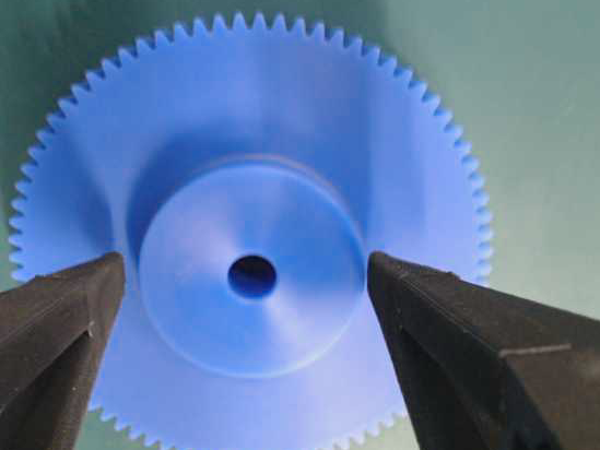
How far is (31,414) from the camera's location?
0.420 ft

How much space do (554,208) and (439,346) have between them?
97 mm

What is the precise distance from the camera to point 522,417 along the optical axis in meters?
0.091

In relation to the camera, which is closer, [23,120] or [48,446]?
[48,446]

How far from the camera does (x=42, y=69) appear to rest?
0.180 metres

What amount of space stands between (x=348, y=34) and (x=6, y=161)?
0.098 meters

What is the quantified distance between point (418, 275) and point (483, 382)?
0.125 ft

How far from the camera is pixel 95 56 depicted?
0.180m

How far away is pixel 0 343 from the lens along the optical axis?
0.101 m

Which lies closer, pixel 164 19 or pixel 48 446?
pixel 48 446

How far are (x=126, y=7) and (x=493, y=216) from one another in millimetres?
115

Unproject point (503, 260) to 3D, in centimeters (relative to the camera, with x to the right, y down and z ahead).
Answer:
(5.9, 1.0, 20.3)

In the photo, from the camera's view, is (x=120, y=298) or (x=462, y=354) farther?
(x=120, y=298)

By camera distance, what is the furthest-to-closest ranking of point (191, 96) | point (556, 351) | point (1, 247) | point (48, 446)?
1. point (1, 247)
2. point (191, 96)
3. point (48, 446)
4. point (556, 351)

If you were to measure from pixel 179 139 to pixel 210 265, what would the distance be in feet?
0.104

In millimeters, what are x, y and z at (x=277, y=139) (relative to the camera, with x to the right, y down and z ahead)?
(-6, -21, 167)

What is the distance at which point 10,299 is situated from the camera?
0.122 meters

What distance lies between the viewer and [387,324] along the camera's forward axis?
153 millimetres

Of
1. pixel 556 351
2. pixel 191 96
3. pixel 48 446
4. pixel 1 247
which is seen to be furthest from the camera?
pixel 1 247

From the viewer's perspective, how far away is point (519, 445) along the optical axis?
0.301 ft

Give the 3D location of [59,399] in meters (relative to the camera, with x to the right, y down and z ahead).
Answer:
(-0.046, 0.033, 0.131)

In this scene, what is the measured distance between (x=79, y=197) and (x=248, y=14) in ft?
0.209

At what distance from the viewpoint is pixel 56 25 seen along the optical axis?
0.582ft
